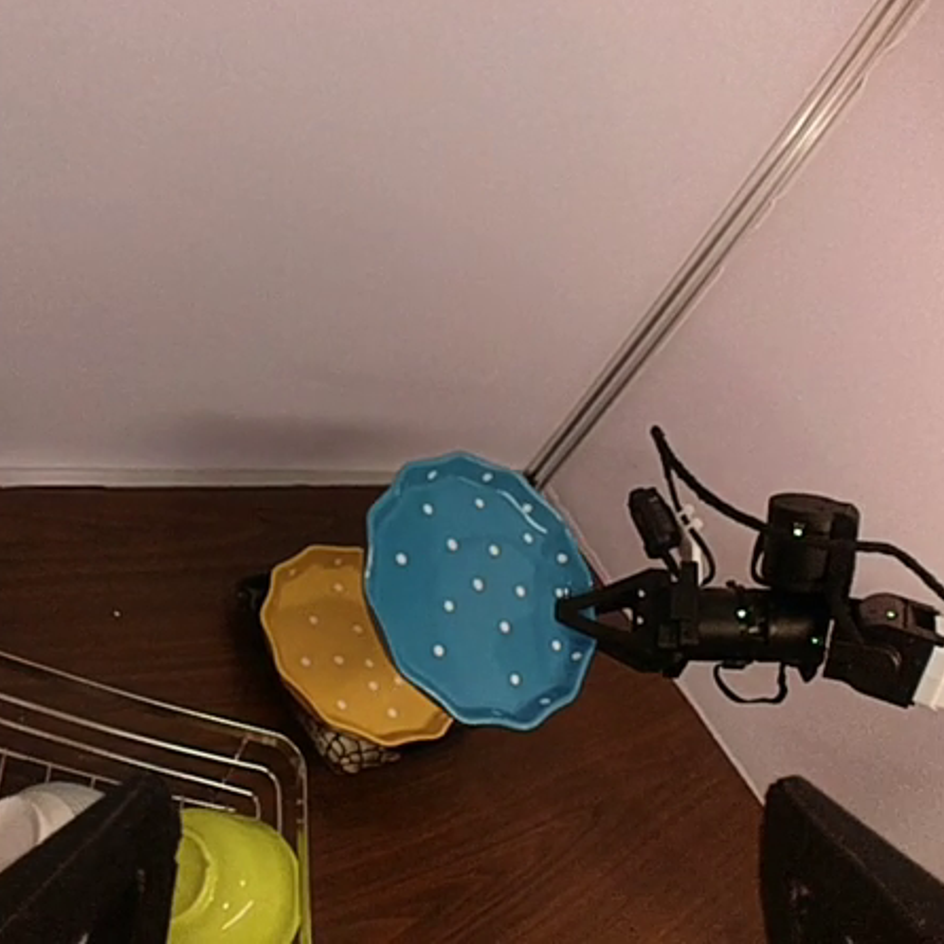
the blue dotted plate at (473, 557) or the lime-green bowl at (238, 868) closer to end-of-arm tool: lime-green bowl
